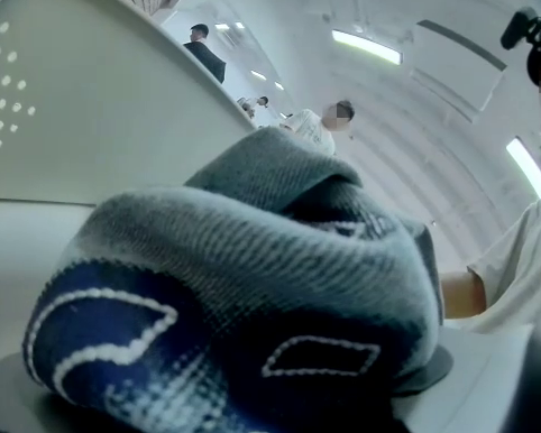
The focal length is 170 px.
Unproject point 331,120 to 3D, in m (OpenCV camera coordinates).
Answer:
(0.486, -0.790, 1.262)

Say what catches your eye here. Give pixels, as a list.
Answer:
- thick knitted cloth [255, 237]

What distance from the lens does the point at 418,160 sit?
2.827 m

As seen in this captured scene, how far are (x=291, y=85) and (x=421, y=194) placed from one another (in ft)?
12.857

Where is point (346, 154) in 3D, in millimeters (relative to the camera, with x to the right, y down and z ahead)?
(2194, -1870, 4653)

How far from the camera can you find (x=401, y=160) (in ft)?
10.947

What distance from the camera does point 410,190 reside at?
3.640m

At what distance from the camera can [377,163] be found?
4201 mm

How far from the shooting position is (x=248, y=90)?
3.469m

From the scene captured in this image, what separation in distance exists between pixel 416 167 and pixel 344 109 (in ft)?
10.339

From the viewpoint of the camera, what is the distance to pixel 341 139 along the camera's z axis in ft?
13.966

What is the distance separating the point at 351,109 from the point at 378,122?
114.81 inches

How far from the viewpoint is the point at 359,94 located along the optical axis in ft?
9.780

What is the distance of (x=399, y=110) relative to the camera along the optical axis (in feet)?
7.952
